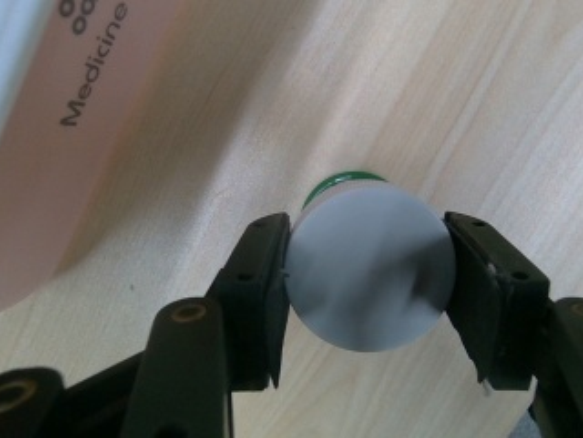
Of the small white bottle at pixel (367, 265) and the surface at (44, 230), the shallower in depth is the small white bottle at pixel (367, 265).
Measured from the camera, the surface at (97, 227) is 15.1 cm away.
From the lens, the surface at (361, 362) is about 15.5 cm away.
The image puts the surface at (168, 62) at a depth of 13.8 cm.
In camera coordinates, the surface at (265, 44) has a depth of 13.5 cm.
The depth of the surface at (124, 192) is 14.8 cm.
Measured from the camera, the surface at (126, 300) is 15.6 cm away.
